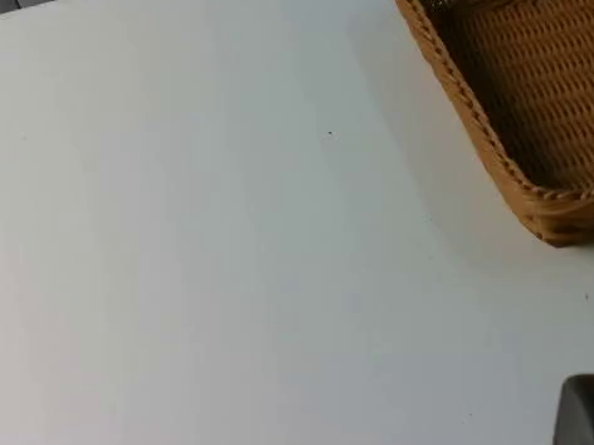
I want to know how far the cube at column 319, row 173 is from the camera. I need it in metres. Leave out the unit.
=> No cube in this image
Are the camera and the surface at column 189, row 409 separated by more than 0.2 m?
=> Yep
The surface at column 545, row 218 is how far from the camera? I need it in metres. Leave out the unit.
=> 0.453
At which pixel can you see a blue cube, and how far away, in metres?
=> No blue cube in view
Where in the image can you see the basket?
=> column 573, row 67
